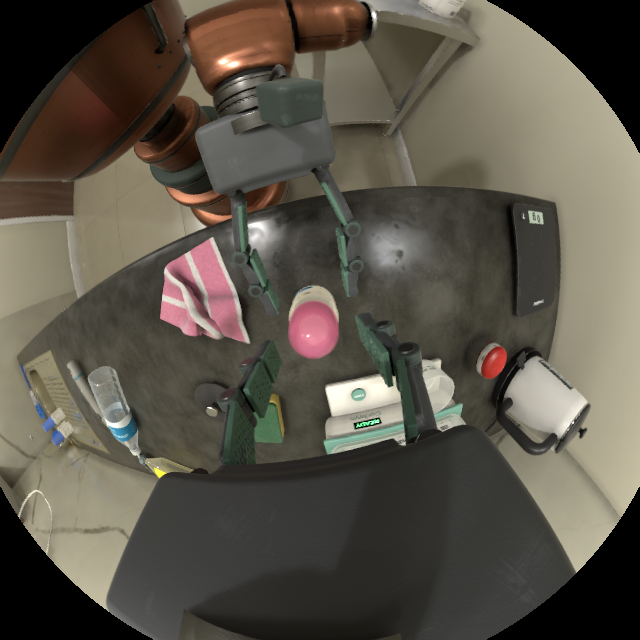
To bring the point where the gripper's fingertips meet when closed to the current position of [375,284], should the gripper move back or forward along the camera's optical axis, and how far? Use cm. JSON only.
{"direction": "forward", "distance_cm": 12.7}

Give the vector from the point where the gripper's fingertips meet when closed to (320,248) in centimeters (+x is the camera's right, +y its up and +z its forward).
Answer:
(0.3, 11.9, 11.0)

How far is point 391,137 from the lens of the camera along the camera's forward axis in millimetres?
890

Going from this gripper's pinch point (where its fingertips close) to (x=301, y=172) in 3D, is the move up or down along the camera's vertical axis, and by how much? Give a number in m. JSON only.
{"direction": "up", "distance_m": 0.131}

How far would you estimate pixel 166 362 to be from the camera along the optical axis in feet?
1.07

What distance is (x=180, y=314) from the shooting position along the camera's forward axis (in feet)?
0.98

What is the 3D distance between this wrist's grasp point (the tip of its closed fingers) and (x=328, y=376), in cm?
18.3

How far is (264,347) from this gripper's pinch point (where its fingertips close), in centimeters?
4.3

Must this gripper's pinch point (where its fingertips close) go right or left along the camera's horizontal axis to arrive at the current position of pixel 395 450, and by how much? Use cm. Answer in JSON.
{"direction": "right", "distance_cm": 1.9}

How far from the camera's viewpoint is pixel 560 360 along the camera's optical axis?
0.31 m

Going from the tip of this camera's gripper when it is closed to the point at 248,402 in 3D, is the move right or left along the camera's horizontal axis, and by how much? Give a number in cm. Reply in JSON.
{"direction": "left", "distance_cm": 4.3}

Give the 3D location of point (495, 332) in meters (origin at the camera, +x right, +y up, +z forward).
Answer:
(0.341, -0.024, 0.325)

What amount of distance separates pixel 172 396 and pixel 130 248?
4.468 ft

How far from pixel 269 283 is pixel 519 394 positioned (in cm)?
51.1

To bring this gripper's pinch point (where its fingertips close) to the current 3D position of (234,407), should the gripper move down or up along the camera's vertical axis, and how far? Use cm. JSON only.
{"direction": "down", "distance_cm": 2.2}

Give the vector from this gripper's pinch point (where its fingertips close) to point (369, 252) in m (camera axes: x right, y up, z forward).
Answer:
(0.070, 0.115, 0.113)

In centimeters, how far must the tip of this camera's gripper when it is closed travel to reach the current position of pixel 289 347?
15.9

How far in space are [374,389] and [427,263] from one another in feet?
0.70

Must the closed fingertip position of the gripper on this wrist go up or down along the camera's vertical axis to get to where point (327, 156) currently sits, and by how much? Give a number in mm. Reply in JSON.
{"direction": "up", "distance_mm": 138}

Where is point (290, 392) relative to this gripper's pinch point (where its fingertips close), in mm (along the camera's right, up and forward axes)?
(-47, -98, 177)
